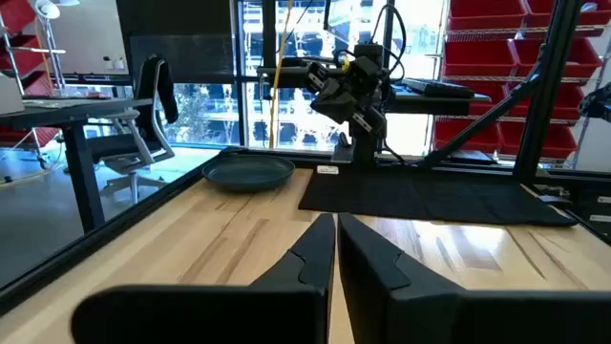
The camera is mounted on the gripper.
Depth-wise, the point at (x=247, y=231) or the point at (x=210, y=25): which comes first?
point at (x=247, y=231)

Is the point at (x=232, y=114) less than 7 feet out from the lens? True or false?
False.

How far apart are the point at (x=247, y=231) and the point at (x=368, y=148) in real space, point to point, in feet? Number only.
1.3

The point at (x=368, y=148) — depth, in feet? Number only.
2.4

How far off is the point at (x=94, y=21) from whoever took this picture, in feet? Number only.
9.8

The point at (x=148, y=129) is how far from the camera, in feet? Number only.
8.1

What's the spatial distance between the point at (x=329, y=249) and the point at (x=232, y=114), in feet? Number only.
11.3

